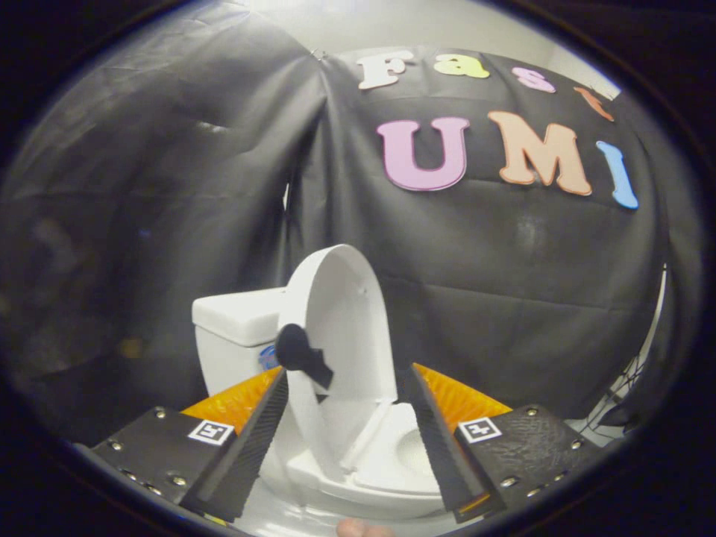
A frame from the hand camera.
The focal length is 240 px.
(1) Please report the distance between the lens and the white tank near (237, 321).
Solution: Approx. 23 cm
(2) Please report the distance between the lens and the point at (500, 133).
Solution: Approx. 60 cm
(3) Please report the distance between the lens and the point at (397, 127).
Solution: Approx. 76 cm
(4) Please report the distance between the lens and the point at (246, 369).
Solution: Approx. 23 cm
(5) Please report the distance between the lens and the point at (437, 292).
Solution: Approx. 69 cm
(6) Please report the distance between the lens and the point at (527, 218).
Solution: Approx. 59 cm
